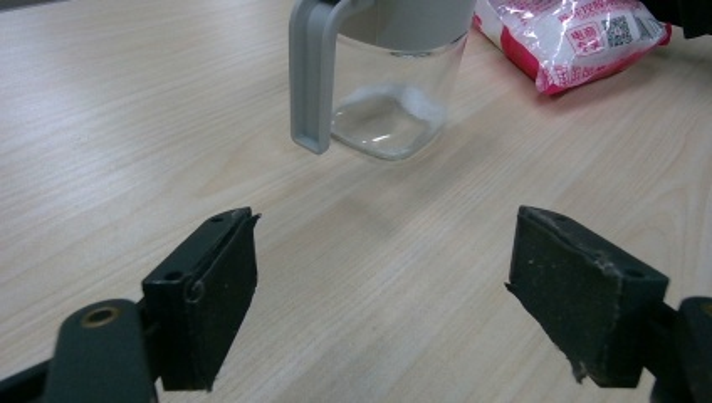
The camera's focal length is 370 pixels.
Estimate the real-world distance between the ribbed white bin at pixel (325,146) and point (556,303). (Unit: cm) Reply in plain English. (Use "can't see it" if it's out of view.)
can't see it
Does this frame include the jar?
Yes
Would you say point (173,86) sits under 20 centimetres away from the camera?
No
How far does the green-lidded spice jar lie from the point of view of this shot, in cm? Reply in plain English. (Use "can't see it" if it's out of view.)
can't see it
